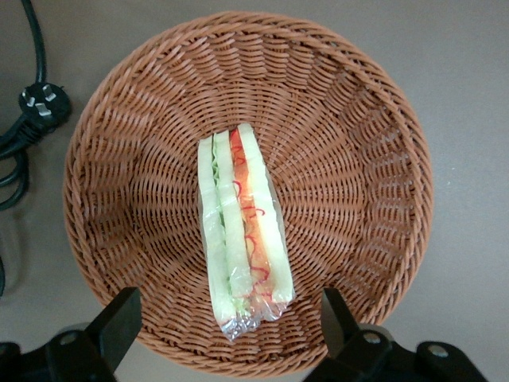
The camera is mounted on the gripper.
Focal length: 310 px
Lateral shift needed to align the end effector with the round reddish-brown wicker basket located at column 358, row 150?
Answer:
Roughly 10.4 centimetres right.
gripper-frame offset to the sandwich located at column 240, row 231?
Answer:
Move 0.2 centimetres right, 2.3 centimetres up and 4.1 centimetres forward.
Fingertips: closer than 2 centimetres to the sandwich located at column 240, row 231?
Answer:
no
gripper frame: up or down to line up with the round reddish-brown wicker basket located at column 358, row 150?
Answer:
It's up.
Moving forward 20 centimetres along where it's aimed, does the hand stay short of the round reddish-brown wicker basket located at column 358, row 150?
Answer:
no
